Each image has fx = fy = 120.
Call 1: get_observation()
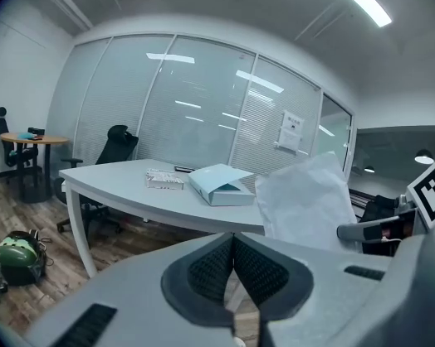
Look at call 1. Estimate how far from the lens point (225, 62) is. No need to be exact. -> Approx. 1.2 m.
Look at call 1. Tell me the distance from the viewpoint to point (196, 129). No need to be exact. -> Approx. 1.3 m.
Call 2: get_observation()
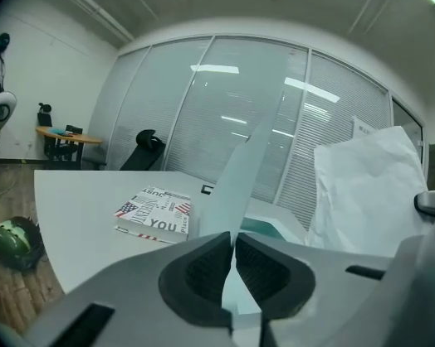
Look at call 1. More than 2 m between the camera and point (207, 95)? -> No.
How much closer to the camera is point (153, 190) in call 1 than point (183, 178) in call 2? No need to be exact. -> 0.4 m.
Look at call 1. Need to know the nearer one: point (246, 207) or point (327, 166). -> Point (327, 166).
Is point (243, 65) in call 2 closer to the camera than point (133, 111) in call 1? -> Yes.
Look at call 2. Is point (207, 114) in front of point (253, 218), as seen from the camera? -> No.
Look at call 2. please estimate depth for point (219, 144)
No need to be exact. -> Approx. 1.0 m.
